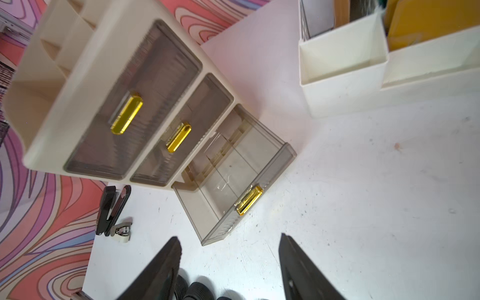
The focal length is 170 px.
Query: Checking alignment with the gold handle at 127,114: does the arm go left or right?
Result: left
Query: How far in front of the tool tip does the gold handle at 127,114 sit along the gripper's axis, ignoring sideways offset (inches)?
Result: 5.0
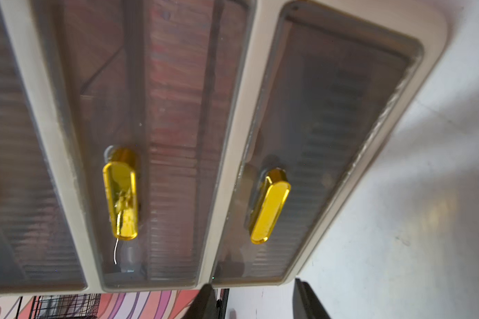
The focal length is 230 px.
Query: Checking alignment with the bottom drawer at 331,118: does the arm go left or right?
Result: right
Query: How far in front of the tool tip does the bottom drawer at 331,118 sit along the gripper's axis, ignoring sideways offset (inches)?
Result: 2.0
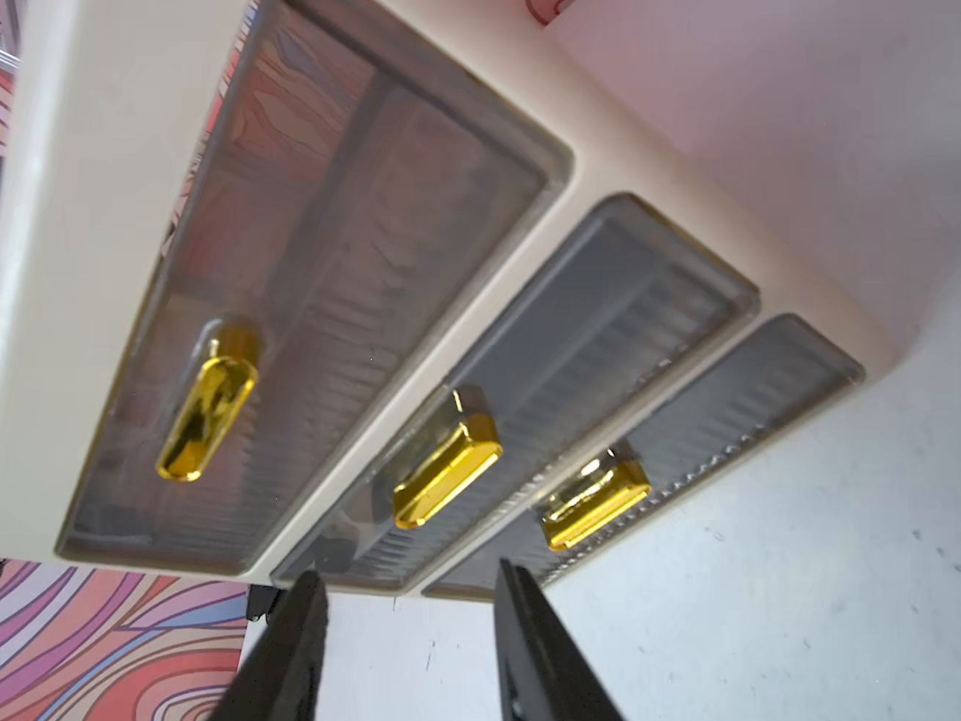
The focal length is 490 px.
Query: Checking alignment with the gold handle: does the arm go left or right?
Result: left
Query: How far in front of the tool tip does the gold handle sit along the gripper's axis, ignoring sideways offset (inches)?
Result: 1.4
